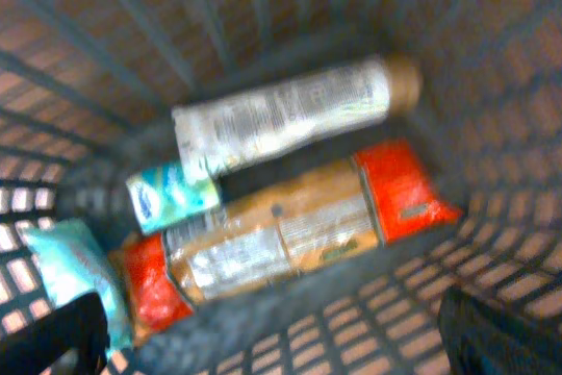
Q1. In gripper coordinates, how is the grey basket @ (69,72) offset from the fingertips?
A1. 13cm left, then 5cm up, then 15cm forward.

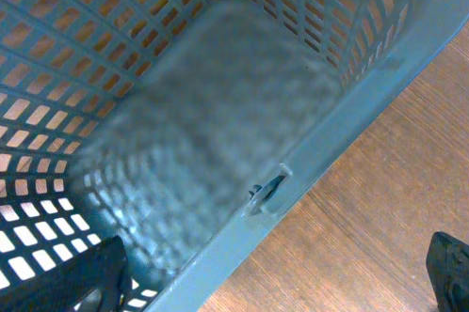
Q2. In gripper coordinates, how is the grey basket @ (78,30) offset from the fingertips?
A2. 19cm left, then 4cm up, then 24cm forward.

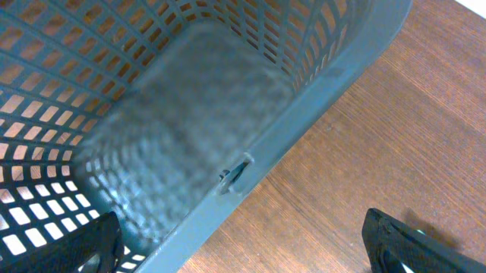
Q3. In gripper coordinates, how is the grey basket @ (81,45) offset from the fingertips?
A3. 20cm left, then 4cm up, then 25cm forward.

